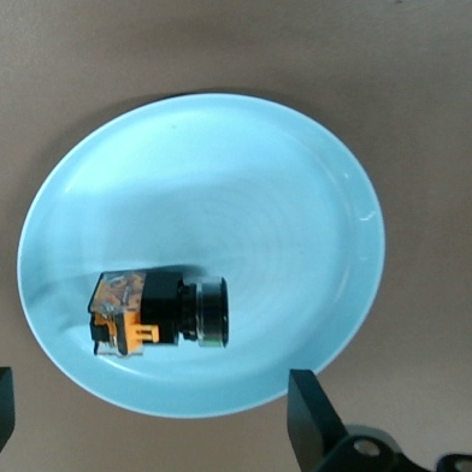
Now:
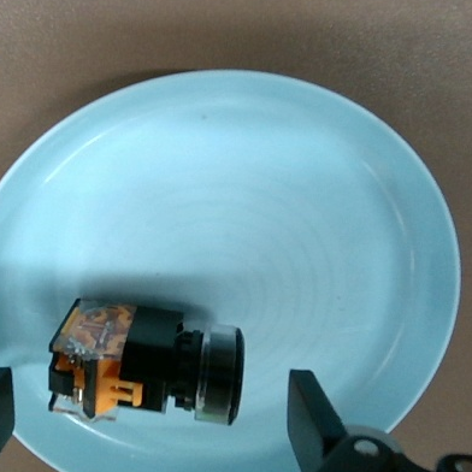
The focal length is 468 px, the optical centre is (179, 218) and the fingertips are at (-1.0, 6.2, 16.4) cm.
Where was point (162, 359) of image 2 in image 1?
[169, 306]
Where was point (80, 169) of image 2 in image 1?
[90, 177]
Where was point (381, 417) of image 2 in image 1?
[341, 332]
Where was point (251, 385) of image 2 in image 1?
[242, 320]
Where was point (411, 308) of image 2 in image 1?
[352, 247]
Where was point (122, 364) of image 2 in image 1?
[141, 314]
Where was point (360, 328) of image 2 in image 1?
[318, 267]
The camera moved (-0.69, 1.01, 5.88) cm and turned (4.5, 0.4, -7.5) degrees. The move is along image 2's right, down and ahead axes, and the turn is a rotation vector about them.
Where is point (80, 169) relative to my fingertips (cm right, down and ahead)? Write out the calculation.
Match in image 1: (90, 177)
Lens distortion: small
Corrected for the turn = (90, 177) rotated by (-4.5, -0.4, 7.5) degrees = (91, 202)
Parallax in y = 202 - 169 = 33 px
Pixels from centre = 202 - 218 = -16 px
Depth = (focal length * move down - pixels from centre * move ahead) / parallax = (468 * 1.01 - (-16) * 5.88) / 33 = (472.68 - (-94.08)) / 33 = 566.76 / 33 = 17.2 cm
Right of the camera = (x - centre x) * depth / focal length = (80 - 179) * 17.2 / 468 = -3.6 cm
Down from the camera = (y - centre y) * depth / focal length = (169 - 218) * 17.2 / 468 = -1.8 cm
From the fingertips = (right, down, depth) - fingertips = (-3.6, -1.8, 17.2) - (-1.0, 6.2, 16.4) = (-2.6, -8.0, 0.8) cm
Between the fingers? no
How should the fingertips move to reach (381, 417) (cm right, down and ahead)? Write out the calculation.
Match in image 1: (341, 332)
Lens distortion: small
Corrected for the turn = (341, 332) rotated by (-4.5, -0.4, 7.5) degrees = (322, 392)
Parallax in x = 322 - 381 = -59 px
Pixels from centre = 322 - 179 = 143 px
Depth = (focal length * move right - pixels from centre * move ahead) / parallax = (468 * (-0.69) - 143 * 5.88) / (-59) = (-322.92 - 840.84) / (-59) = -1163.76 / (-59) = 19.7 cm
Right of the camera ≈ 8.6 cm
Down from the camera ≈ 8.5 cm
From the fingertips = (right, down, depth) - fingertips = (8.6, 8.5, 19.7) - (-1.0, 6.2, 16.4) = (9.6, 2.3, 3.3) cm
Between the fingers? no
